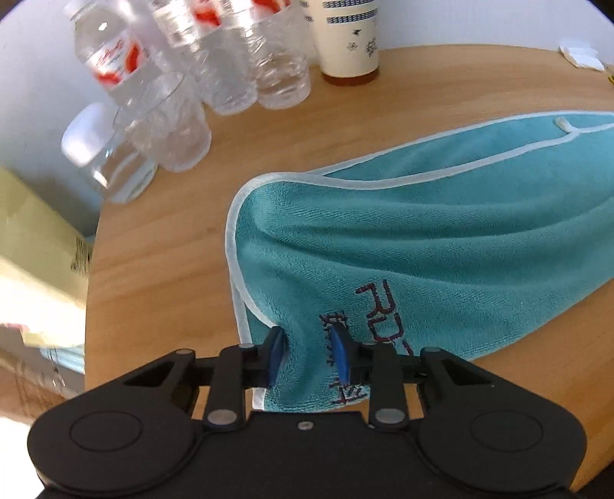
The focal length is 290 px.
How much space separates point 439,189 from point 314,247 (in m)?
0.100

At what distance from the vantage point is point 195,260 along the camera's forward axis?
21.7 centimetres

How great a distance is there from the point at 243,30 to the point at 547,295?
0.306m

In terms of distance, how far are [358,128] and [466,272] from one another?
15.6cm

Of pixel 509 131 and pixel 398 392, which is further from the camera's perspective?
pixel 509 131

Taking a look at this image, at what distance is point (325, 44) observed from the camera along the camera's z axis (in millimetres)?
223

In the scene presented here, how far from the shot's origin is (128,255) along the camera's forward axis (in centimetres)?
24.2

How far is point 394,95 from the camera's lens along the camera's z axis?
24.5cm

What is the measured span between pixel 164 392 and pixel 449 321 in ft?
0.471

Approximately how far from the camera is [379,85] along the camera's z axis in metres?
0.256

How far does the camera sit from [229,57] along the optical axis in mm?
222

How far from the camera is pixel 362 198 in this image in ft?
0.622

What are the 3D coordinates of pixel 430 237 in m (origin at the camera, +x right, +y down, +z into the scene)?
(0.079, -0.015, 0.170)

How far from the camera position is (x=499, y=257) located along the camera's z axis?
0.489 feet

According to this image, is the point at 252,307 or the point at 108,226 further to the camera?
the point at 108,226

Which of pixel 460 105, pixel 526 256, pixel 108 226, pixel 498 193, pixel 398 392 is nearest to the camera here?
pixel 398 392

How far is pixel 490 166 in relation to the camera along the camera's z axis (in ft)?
0.601

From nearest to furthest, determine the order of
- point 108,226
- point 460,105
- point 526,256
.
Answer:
point 526,256, point 460,105, point 108,226

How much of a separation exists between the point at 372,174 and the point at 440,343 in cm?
12.9

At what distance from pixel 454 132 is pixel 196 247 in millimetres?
240

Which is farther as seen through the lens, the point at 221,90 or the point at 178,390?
the point at 221,90

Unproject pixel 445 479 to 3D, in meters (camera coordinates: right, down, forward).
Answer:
(0.027, 0.042, 0.038)

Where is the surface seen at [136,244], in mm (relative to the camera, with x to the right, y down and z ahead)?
(-164, -17, 244)
